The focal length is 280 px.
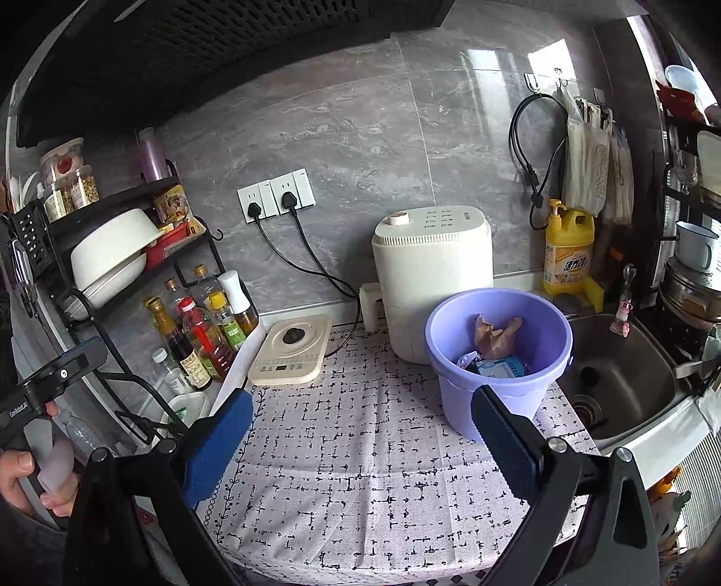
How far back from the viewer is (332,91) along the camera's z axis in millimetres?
445

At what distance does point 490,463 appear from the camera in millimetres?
315

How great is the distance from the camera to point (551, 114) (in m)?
0.404

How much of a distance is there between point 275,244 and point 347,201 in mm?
205

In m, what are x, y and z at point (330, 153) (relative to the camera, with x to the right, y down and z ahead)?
(-0.062, -0.330, 0.521)

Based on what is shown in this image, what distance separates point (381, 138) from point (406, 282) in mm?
323

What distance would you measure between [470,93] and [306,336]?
672 millimetres

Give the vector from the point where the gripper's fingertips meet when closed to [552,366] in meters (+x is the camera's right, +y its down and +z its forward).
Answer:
(0.202, 0.024, 0.108)

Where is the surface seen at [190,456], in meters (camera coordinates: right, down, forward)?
(-0.052, 0.045, 0.064)

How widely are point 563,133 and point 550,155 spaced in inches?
3.02

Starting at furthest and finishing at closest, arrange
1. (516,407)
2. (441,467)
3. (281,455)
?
1. (281,455)
2. (441,467)
3. (516,407)

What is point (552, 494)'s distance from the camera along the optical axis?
45mm

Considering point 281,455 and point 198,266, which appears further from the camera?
point 198,266

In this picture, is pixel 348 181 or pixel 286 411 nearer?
pixel 286 411

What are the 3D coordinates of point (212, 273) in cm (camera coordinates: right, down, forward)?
(-40.0, -9.6, 67.2)

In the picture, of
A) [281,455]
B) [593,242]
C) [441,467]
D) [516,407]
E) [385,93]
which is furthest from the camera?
[593,242]

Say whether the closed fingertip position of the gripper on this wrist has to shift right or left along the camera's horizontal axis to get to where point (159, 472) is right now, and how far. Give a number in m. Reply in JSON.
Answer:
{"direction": "left", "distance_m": 0.059}

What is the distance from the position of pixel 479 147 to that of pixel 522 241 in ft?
0.831

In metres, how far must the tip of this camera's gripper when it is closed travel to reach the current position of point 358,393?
0.387

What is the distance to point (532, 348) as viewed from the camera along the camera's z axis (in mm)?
366

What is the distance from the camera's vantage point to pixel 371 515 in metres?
0.290

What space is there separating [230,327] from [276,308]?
0.148 m

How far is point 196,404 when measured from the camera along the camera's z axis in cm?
52.3

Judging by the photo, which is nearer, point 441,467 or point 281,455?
point 441,467

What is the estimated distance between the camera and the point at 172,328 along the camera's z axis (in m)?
0.519

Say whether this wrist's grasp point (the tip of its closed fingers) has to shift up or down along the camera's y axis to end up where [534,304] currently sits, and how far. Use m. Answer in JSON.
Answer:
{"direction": "up", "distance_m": 0.043}

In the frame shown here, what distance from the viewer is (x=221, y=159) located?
20.66 inches
